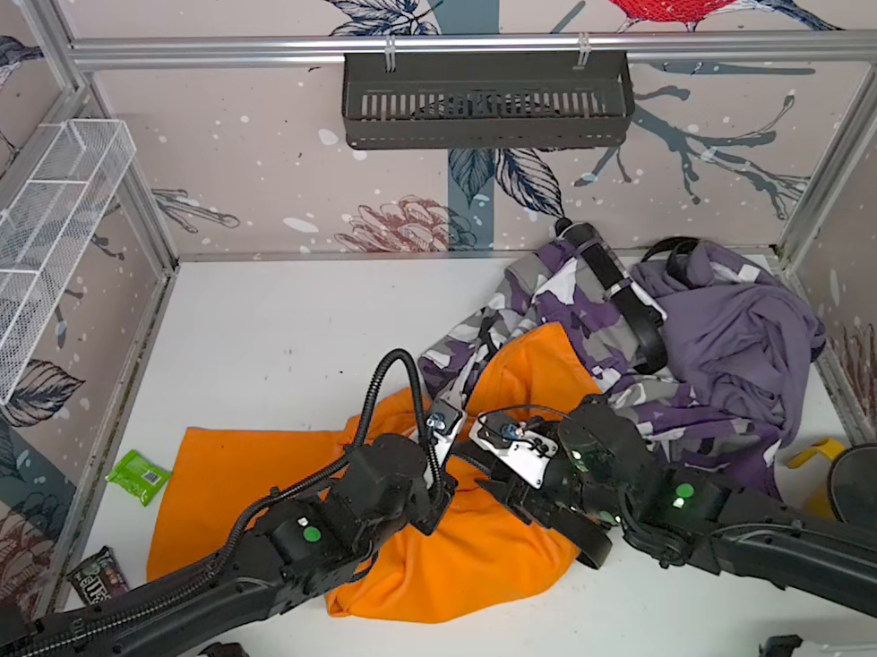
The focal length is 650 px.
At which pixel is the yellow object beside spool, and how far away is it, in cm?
(830, 448), 84.9 cm
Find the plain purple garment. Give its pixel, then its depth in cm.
(743, 345), 101.3 cm
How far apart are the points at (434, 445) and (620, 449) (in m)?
0.187
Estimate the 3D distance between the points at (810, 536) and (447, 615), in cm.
43.6
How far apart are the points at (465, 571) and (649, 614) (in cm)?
24.9
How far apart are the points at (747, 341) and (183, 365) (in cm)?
90.7
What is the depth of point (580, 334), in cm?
104.4
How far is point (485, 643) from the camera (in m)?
0.814
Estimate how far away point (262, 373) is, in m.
1.071
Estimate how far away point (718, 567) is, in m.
0.564
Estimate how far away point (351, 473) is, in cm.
59.4
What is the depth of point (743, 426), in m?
0.916
